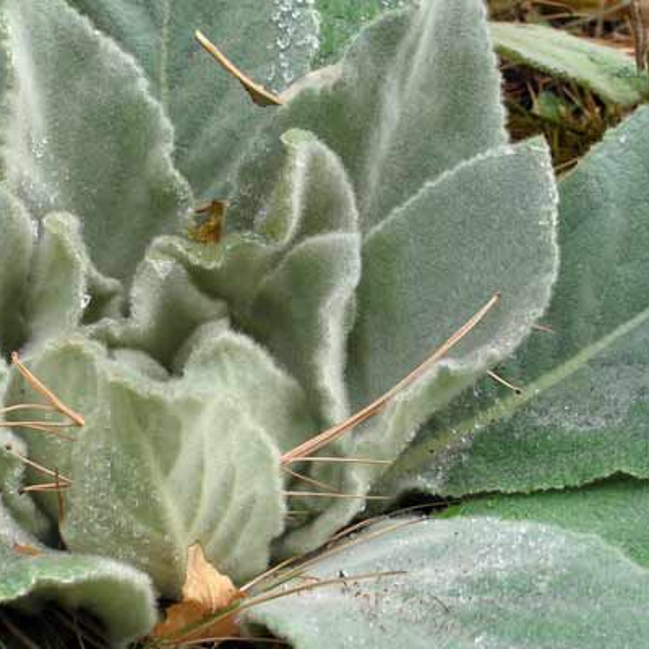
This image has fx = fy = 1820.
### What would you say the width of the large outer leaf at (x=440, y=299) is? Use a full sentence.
The large outer leaf at (x=440, y=299) is approximately 6.5cm in width.

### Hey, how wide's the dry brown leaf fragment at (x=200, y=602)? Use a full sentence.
The width across the dry brown leaf fragment at (x=200, y=602) works out to 2.6cm.

